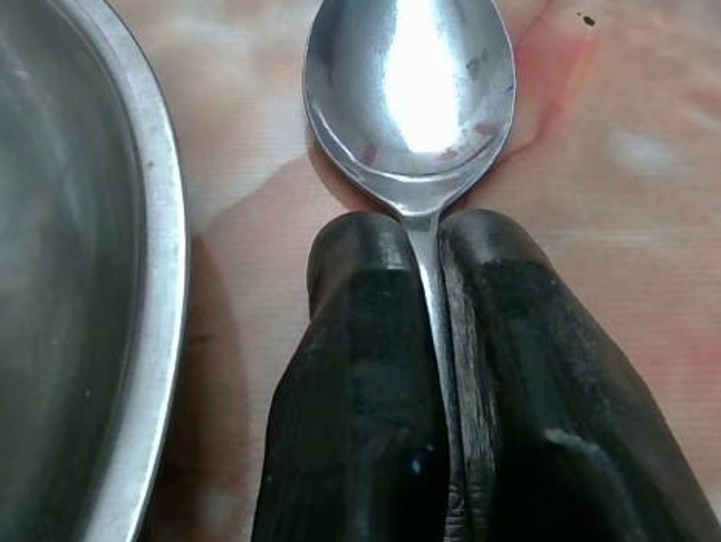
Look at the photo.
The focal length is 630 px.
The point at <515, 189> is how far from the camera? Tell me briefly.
Roughly 4.7 inches from the viewpoint.
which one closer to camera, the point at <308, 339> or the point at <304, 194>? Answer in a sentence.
The point at <308, 339> sits closer.
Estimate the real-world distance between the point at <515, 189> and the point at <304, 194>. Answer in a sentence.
It comes to 1.6 inches.
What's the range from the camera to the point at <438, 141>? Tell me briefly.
Maybe 4.5 inches.
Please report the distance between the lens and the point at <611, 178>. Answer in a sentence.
That's 4.9 inches.
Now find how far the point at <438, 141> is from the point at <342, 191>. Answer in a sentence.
I get 0.8 inches.
